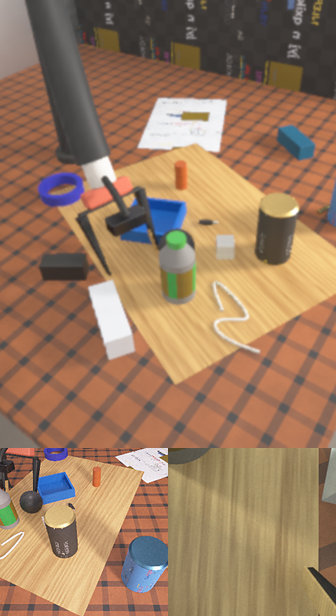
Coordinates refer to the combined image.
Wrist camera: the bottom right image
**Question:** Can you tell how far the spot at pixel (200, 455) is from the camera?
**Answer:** Estimated at 111 mm.

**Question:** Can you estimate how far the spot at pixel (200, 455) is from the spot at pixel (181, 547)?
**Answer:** Around 62 mm.

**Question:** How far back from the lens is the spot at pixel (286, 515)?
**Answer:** Around 114 mm.

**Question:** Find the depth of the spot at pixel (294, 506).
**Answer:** That's 115 mm.

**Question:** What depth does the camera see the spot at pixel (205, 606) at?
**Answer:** Around 103 mm.

